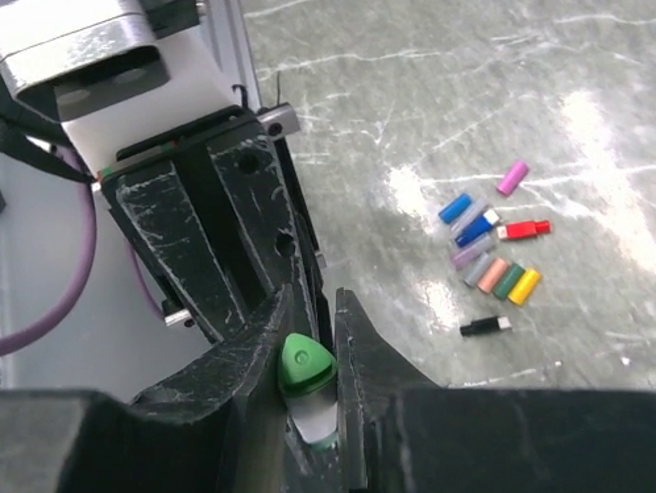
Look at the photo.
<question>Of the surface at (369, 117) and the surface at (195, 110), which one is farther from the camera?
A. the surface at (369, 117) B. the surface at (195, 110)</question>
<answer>A. the surface at (369, 117)</answer>
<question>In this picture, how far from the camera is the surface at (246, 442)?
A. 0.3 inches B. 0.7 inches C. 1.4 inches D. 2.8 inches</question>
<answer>D. 2.8 inches</answer>
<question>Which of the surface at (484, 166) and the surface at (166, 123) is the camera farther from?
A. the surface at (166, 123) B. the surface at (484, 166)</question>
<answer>B. the surface at (484, 166)</answer>
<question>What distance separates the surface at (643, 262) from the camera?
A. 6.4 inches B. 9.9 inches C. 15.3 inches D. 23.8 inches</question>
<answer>C. 15.3 inches</answer>
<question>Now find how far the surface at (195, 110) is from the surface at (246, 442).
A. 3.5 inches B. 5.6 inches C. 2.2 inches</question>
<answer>B. 5.6 inches</answer>
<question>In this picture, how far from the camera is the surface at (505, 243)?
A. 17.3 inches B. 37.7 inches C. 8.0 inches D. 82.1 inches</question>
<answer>A. 17.3 inches</answer>
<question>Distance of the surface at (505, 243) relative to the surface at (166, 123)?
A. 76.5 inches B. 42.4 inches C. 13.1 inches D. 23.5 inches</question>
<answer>C. 13.1 inches</answer>
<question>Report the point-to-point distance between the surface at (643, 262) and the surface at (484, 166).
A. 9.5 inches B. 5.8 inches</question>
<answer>B. 5.8 inches</answer>
